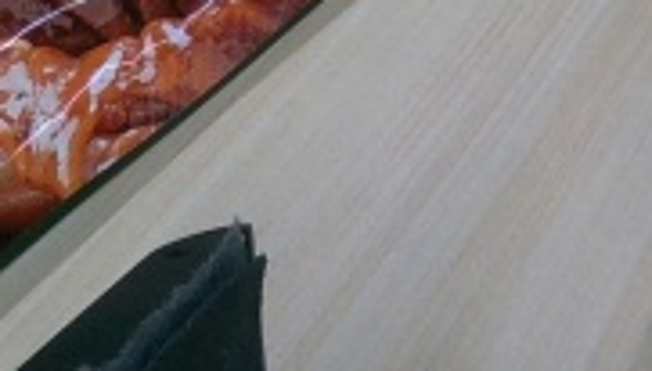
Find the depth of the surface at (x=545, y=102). about 6.4 inches
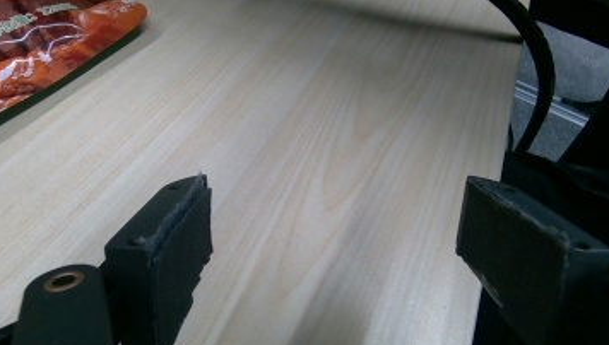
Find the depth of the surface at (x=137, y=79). about 6.9 inches
